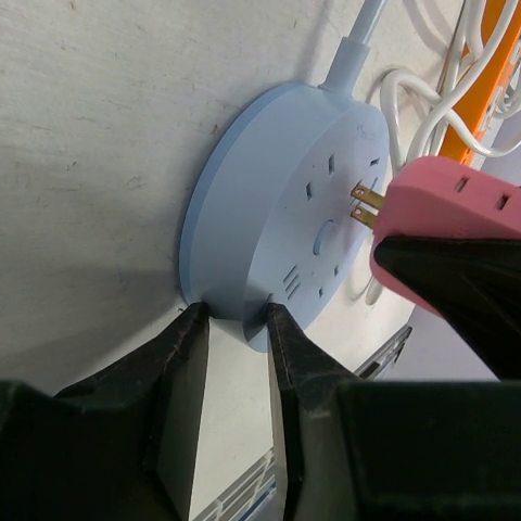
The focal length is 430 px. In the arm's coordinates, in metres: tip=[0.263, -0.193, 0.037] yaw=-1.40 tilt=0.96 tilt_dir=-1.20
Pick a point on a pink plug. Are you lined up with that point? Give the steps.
Pink plug: pixel (437, 198)
Going straight down, the gripper lands at: (236, 312)
Gap right in the picture: about 0.045 m
Gap up in the picture: about 0.040 m
Picture right, in the arm's axes = (cos(yaw), sin(yaw)) = (cos(-1.40), sin(-1.40)) = (0.170, -0.985)
Picture up, in the arm's axes = (-sin(yaw), cos(yaw)) = (0.985, 0.170)
Move = gap right * picture right + gap up * picture up = 0.045 * (0.170, -0.985) + 0.040 * (0.985, 0.170) = (0.047, -0.038) m
Target = tip + move = (0.263, -0.193) + (0.047, -0.038) = (0.310, -0.231) m
Distance to move = sqrt(0.047^2 + (-0.038)^2) = 0.060 m
Lined up (within 0.02 m)? 0.060 >= 0.02, so no
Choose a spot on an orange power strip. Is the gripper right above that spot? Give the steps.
Orange power strip: pixel (475, 107)
Going straight down, the gripper lands at: (236, 312)
Gap right in the picture: about 0.265 m
Gap up in the picture: about -0.007 m (as if seen from straight overhead; perspective puts the point's pixel above the landing spot)
Picture right, in the arm's axes = (cos(yaw), sin(yaw)) = (cos(-1.40), sin(-1.40)) = (0.170, -0.985)
Picture up, in the arm's axes = (-sin(yaw), cos(yaw)) = (0.985, 0.170)
Move = gap right * picture right + gap up * picture up = 0.265 * (0.170, -0.985) + (-0.007) * (0.985, 0.170) = (0.038, -0.262) m
Target = tip + move = (0.263, -0.193) + (0.038, -0.262) = (0.301, -0.455) m
Distance to move = sqrt(0.038^2 + (-0.262)^2) = 0.265 m
Lined up (within 0.02 m)? 0.265 >= 0.02, so no
